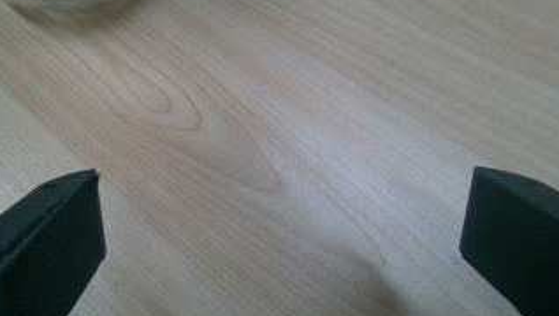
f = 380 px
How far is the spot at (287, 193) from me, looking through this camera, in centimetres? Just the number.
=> 12.9
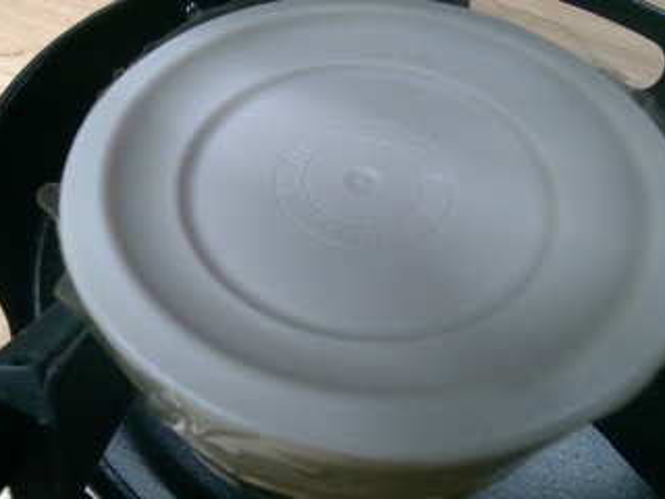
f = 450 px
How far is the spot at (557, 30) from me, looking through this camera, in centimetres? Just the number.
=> 25.0
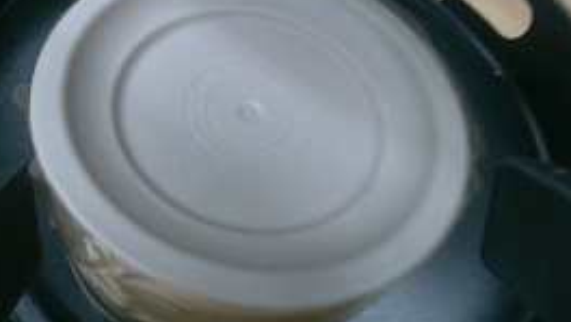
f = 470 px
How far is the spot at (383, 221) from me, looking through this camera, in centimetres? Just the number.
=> 8.0
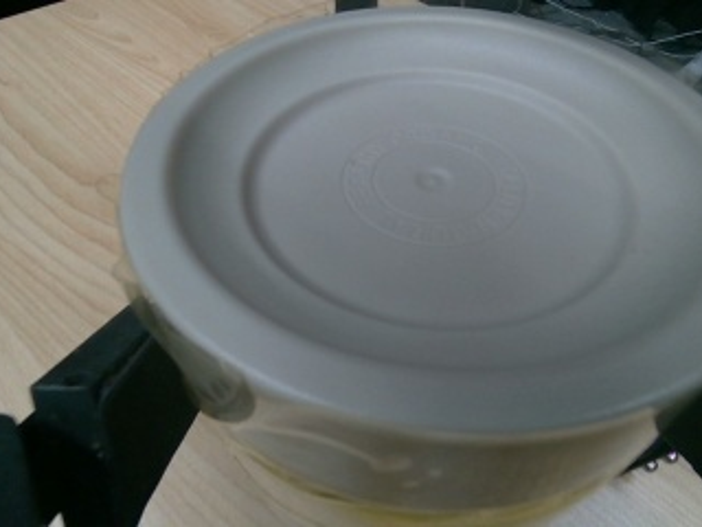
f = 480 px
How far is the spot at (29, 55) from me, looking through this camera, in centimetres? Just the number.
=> 36.7
